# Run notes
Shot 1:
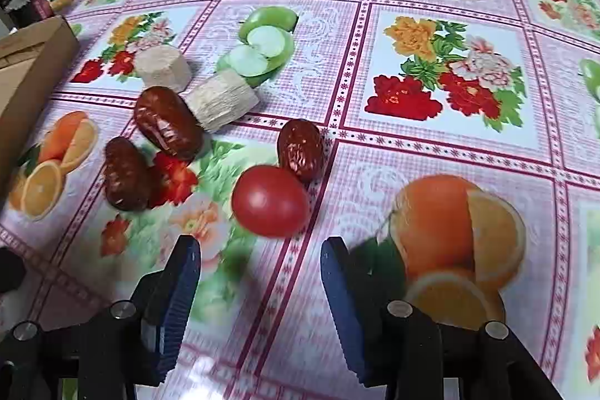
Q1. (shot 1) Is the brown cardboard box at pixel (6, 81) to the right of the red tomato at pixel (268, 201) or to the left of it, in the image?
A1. left

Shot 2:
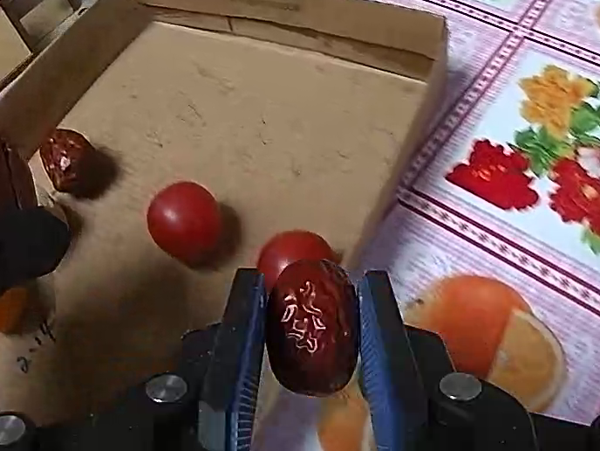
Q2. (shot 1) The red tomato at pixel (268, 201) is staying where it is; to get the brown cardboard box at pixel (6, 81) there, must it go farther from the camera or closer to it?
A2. closer

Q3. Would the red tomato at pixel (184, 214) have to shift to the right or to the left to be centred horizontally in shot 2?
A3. right

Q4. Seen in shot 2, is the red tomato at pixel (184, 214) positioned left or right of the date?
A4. left

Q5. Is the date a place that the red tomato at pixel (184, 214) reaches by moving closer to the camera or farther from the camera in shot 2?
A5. closer

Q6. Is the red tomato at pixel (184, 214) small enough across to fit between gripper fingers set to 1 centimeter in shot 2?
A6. no

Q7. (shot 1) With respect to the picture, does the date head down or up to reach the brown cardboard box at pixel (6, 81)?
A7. up

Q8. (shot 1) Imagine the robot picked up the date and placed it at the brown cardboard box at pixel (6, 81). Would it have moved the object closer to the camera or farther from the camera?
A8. farther

